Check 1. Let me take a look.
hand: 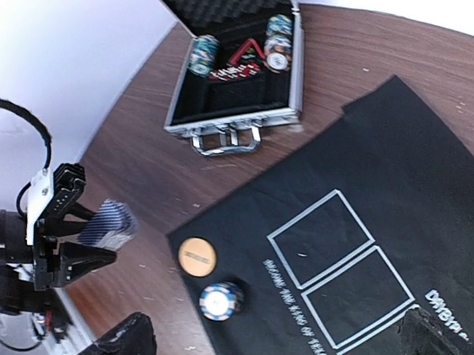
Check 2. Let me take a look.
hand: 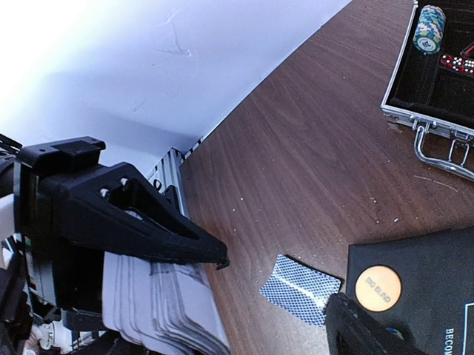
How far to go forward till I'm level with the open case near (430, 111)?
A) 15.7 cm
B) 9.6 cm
A
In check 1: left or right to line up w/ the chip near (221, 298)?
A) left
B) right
A
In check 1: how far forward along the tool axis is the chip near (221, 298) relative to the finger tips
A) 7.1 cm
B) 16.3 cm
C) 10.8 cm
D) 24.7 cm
B
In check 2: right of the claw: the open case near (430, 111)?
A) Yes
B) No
A
